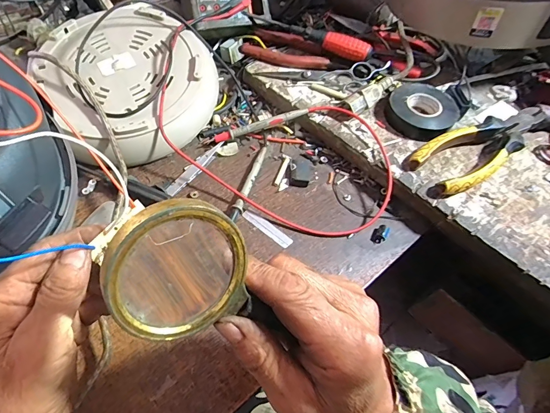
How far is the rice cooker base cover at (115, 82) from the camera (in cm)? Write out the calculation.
Edge pixels: (70, 19), (192, 141)
Physical size across the view ≈ 20.4 cm
Apparent size = sqrt((192 - 70)^2 + (141 - 19)^2) = 173 px
Focal length ≈ 360 px
Depth = focal length * physical size / apparent size = 360 * 20.4 / 173 = 42.5 cm
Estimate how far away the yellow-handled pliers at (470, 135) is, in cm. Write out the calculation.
Edge pixels: (410, 171), (541, 106)
Physical size across the view ≈ 15.5 cm
Apparent size = sqrt((541 - 410)^2 + (171 - 106)^2) = 146 px
Depth = focal length * physical size / apparent size = 360 * 15.5 / 146 = 38.2 cm
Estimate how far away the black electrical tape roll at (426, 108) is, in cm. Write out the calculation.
Edge pixels: (384, 112), (459, 112)
Physical size across the view ≈ 8.7 cm
Apparent size = 459 - 384 = 75 px
Depth = focal length * physical size / apparent size = 360 * 8.7 / 75 = 41.8 cm
